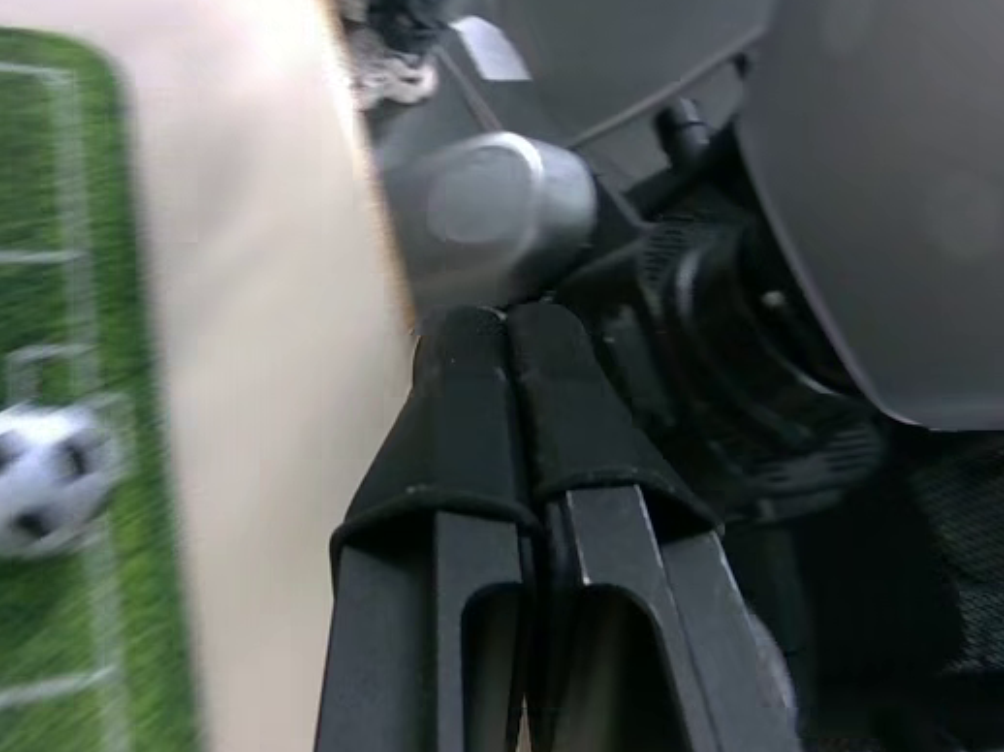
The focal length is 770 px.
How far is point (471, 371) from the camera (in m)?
0.08
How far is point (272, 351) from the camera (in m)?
0.16
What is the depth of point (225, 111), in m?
0.18
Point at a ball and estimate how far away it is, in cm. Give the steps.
Position in the image: (30, 477)
Opposite edges: (29, 403), (34, 556)
Apparent size = sqrt((34 - 29)**2 + (556 - 403)**2) = 153 px
Actual size ~ 2.3 cm
Depth = focal length * actual size / apparent size = 770 * 2.3 / 153 = 11.6 cm
